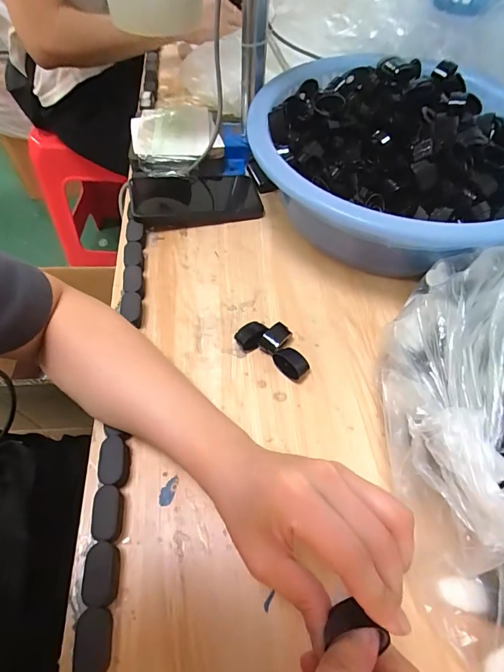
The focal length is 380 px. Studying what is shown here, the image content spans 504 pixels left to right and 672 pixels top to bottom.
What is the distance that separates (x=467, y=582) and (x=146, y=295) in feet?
1.200

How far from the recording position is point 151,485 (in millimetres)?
302

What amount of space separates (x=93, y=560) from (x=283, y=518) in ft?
0.510

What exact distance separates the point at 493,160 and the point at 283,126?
23.4cm

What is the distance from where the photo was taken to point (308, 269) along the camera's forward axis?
445 mm

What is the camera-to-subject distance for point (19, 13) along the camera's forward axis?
1.830 ft

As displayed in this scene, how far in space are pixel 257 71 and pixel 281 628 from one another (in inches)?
25.15

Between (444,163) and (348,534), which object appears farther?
(444,163)

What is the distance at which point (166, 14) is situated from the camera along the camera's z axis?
435 mm

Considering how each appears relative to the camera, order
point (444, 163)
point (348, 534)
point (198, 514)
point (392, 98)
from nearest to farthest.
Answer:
point (348, 534) < point (198, 514) < point (444, 163) < point (392, 98)

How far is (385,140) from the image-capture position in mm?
492

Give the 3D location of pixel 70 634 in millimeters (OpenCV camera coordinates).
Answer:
(-120, 197, 249)

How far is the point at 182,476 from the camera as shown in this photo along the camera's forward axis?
30.6 centimetres

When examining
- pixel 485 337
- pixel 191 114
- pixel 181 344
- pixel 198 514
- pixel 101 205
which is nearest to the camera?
pixel 485 337

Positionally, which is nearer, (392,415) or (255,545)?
(255,545)

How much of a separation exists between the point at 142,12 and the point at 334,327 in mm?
430

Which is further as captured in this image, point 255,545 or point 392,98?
point 392,98

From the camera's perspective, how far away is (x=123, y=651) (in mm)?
243

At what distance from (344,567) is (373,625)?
0.031m

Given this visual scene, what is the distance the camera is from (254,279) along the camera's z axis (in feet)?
1.409

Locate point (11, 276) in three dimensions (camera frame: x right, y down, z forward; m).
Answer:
(-0.164, -0.040, 0.257)

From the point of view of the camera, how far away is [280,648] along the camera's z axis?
0.808ft

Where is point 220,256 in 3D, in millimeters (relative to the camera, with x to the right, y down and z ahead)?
(-37, -96, 455)
